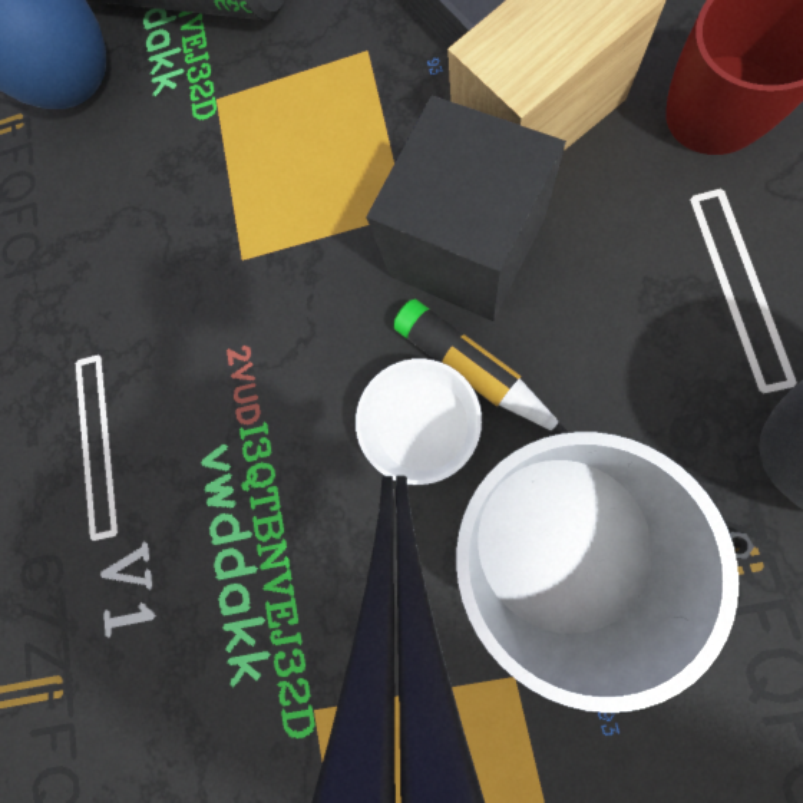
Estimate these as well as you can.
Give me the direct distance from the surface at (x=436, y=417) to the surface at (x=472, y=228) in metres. 0.082
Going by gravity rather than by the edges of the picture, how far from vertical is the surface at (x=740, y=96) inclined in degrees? 0
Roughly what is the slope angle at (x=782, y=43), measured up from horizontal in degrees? 84
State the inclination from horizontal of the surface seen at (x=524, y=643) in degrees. 86
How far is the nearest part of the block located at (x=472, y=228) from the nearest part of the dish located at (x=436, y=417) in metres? 0.032
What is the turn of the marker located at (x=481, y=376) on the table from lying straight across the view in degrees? 39
